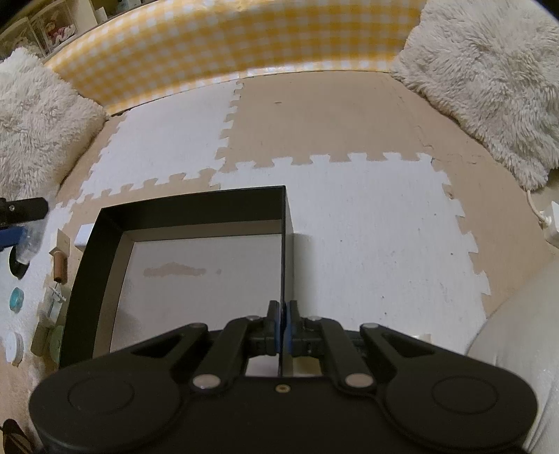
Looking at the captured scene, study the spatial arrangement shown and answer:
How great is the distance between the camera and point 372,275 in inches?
9.10

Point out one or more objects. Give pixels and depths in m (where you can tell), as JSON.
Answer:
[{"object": "black open box", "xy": [196, 203], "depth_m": 0.223}, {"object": "white disc", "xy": [14, 346]}, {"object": "wooden peg", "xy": [59, 267]}, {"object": "teal disc", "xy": [16, 299]}, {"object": "yellow checked bumper", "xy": [227, 56], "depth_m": 0.424}]

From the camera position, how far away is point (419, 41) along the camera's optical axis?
1.034ft

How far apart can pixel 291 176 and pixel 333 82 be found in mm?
270

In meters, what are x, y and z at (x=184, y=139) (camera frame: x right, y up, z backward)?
(-0.165, 0.167, -0.379)

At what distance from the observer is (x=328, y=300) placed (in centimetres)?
22.5

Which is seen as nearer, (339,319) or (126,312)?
(339,319)

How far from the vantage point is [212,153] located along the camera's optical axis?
1.141 ft

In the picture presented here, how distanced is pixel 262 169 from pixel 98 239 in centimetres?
21.1

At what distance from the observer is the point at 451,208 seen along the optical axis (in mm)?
258

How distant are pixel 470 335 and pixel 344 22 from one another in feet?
1.73

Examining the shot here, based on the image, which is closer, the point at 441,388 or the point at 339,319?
the point at 441,388

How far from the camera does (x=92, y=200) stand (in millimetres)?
344

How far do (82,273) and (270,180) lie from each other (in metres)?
0.23

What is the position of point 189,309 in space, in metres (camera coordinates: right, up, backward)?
(-0.091, -0.065, -0.231)

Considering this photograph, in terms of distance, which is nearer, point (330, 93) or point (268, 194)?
point (268, 194)

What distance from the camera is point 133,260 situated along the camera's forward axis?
267 mm

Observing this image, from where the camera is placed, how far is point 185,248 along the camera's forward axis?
26.5cm
